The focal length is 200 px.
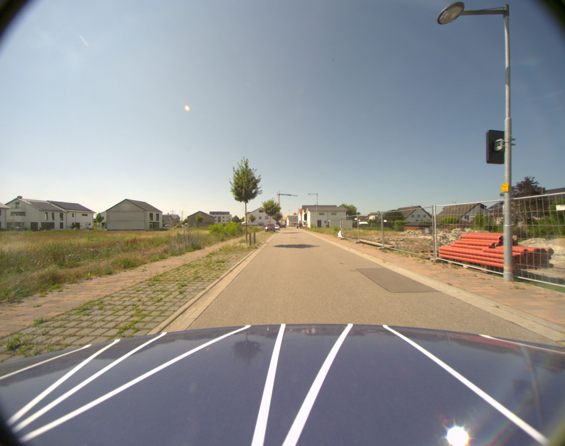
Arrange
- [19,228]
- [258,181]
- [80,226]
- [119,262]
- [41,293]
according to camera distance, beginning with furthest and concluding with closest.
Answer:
[80,226] → [19,228] → [258,181] → [119,262] → [41,293]

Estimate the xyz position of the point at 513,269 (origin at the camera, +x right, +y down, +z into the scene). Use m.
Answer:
(5.37, 1.03, 4.63)

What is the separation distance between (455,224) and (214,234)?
47400 millimetres

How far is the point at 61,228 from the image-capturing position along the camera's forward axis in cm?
4871

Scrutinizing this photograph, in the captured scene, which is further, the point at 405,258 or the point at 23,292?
the point at 405,258

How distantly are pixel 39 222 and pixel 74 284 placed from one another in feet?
260

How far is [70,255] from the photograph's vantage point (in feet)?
21.6

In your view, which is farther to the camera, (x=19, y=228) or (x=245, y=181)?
(x=19, y=228)

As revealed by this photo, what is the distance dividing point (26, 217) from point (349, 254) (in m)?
85.5

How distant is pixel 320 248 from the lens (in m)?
12.9

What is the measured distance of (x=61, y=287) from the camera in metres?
4.81

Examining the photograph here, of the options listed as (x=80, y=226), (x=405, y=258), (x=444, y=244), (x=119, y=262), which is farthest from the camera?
(x=80, y=226)

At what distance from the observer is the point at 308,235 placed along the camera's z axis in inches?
1015

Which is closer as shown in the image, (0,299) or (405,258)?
(0,299)

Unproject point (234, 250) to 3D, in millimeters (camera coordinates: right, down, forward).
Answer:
(-2933, 1487, 11799)

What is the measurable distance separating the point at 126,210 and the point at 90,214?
66.0 ft

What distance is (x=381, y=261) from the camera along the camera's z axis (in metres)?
7.99

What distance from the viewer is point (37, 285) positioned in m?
4.58

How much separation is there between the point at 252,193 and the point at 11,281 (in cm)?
1028

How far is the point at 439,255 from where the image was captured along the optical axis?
657 centimetres

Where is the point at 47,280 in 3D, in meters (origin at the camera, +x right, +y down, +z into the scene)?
(-5.66, 1.32, 4.76)

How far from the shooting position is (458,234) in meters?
22.7

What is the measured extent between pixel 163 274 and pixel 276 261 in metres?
4.39
